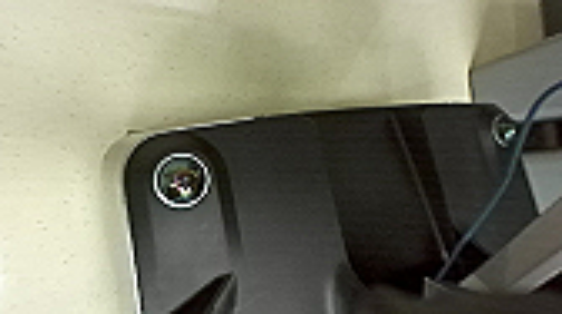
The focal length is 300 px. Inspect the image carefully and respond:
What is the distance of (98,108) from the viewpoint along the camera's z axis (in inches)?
20.75

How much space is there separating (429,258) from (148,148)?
1.319 ft

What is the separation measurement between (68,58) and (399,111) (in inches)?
22.13

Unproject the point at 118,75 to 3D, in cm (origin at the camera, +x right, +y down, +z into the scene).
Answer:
(-29.2, -14.8, 54.6)

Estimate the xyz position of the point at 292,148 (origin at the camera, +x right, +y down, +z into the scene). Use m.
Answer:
(0.014, -0.010, 0.354)

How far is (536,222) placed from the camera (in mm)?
264

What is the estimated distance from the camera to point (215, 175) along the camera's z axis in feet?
1.018

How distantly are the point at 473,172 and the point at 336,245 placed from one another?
0.935ft

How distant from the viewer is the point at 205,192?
300mm

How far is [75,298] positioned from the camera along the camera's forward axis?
48.4cm

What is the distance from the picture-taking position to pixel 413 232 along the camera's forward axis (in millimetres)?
440

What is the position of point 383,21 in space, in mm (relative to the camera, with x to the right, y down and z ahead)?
(284, -378, 843)

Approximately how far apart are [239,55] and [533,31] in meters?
1.250

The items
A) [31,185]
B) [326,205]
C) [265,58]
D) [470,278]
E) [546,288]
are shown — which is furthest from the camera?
[265,58]

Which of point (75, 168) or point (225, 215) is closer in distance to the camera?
point (225, 215)

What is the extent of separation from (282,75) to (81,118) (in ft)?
1.329

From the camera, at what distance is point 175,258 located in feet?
0.937

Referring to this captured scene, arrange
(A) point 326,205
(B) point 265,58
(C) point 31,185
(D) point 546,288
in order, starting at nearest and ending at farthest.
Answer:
1. (D) point 546,288
2. (A) point 326,205
3. (C) point 31,185
4. (B) point 265,58

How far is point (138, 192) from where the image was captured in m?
0.280

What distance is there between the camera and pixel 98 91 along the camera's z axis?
53.0cm

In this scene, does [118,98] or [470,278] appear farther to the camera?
[118,98]

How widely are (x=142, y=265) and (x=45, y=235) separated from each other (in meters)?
0.320

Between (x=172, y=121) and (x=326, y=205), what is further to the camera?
(x=172, y=121)
